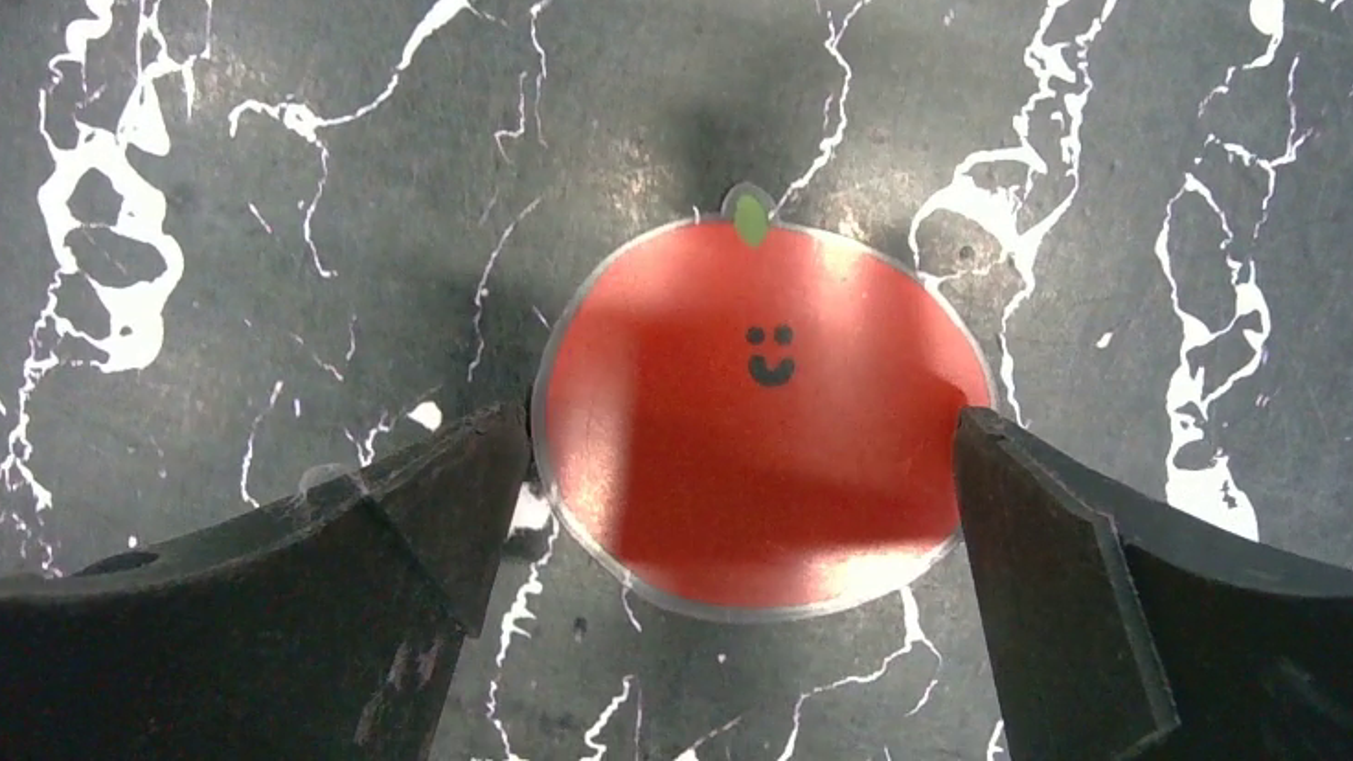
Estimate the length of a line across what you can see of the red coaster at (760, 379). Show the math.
Actual span ≈ 8.1 cm
Edge pixels: (665, 607), (854, 241)
Span in the image = sqrt((854 - 665)^2 + (607 - 241)^2) = 412 px
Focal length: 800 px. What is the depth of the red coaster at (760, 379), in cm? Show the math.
Distance = focal length * actual span / span in the image = 800 * 8.1 / 412 = 15.7 cm
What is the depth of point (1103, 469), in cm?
15.9
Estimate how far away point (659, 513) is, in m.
0.152
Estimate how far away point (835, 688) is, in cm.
16.6
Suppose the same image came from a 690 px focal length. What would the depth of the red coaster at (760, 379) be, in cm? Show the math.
Distance = focal length * actual span / span in the image = 690 * 8.1 / 412 = 13.6 cm
